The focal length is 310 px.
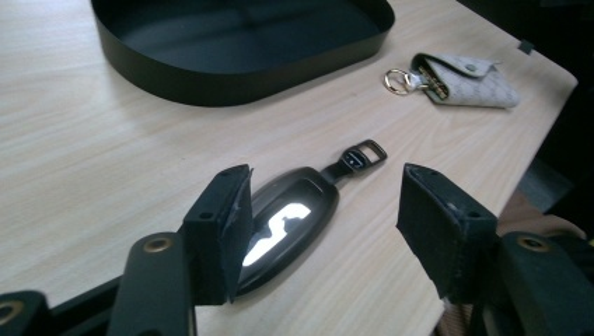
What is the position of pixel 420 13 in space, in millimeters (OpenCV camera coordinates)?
(176, -221, 430)

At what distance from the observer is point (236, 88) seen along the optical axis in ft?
0.684

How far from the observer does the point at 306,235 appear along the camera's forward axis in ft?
0.532

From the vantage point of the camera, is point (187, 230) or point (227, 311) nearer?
point (187, 230)

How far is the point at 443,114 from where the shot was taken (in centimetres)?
29.1

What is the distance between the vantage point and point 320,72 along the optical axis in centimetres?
26.3

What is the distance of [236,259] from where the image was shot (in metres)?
0.083

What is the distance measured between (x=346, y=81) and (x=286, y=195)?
0.153 m

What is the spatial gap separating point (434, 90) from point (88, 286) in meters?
0.306

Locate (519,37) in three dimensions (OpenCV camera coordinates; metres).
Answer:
(0.369, -0.219, 0.502)

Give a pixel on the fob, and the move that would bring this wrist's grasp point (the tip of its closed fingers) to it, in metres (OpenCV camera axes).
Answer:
(287, 217), offset (-0.015, 0.019, 0.050)

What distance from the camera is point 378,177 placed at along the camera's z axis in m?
0.218

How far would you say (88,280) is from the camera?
134mm

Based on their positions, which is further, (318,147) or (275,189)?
(318,147)

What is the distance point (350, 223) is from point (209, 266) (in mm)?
130

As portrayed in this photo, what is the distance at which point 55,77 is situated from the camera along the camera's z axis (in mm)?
193

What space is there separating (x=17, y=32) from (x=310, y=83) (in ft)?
0.688

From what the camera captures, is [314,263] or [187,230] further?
[314,263]
